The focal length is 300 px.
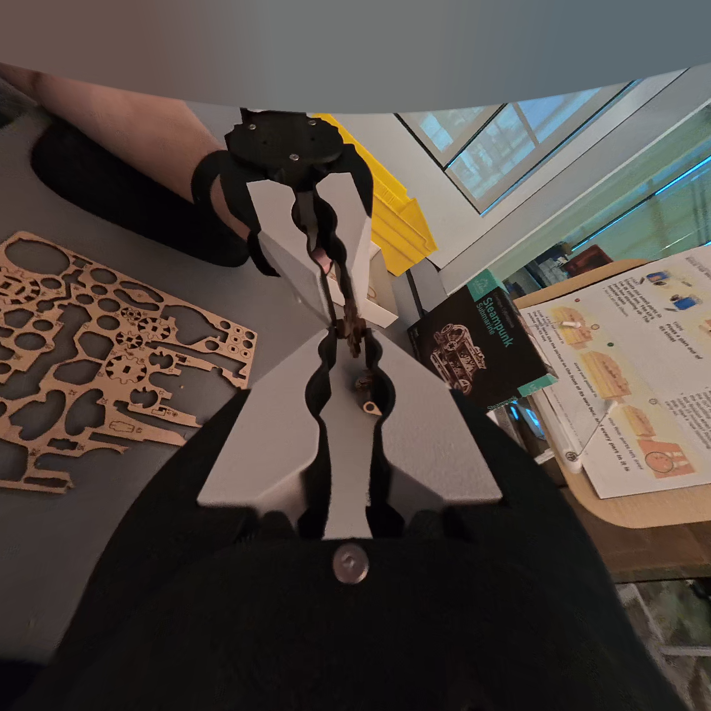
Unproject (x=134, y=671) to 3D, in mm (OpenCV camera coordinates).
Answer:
(-29, 42, 40)

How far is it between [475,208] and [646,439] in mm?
3387

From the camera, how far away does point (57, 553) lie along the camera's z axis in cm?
15.2

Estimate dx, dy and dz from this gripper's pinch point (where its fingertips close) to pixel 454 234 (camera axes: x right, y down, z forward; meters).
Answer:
(1.115, -1.345, 3.187)

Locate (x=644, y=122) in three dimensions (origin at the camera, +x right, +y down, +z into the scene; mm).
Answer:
(2419, -1954, 2496)

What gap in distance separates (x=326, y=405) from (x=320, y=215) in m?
0.203

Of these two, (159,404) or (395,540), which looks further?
(159,404)

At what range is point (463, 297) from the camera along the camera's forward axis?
475 mm

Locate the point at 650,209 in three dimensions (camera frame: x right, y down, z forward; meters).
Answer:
(3.286, -1.628, 3.324)

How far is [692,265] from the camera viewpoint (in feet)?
1.336

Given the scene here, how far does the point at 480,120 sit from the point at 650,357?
3.084 meters

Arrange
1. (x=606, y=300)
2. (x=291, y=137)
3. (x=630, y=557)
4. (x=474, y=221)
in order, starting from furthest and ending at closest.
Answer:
(x=474, y=221) > (x=630, y=557) > (x=606, y=300) > (x=291, y=137)

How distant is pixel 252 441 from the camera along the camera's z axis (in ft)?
0.253

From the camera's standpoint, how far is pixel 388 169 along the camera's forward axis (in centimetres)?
273.9

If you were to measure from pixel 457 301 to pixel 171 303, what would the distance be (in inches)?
15.63

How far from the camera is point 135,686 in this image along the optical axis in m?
0.038

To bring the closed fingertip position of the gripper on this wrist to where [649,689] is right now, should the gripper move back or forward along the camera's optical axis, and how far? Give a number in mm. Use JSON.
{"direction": "back", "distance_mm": 113}

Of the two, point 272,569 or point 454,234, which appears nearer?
point 272,569

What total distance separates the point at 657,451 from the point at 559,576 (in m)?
0.422

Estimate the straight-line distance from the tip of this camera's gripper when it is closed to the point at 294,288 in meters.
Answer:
0.037

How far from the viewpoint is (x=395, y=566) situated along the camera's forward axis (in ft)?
0.163

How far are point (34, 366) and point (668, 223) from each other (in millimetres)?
5334

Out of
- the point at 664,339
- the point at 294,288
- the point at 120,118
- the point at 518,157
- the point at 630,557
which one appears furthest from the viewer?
the point at 518,157

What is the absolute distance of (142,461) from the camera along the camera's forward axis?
194 millimetres

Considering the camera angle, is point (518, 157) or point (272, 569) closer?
point (272, 569)

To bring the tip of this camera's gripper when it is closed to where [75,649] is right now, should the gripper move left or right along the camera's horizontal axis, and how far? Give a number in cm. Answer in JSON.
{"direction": "left", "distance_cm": 4.0}

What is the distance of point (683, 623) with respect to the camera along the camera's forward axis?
310.9cm
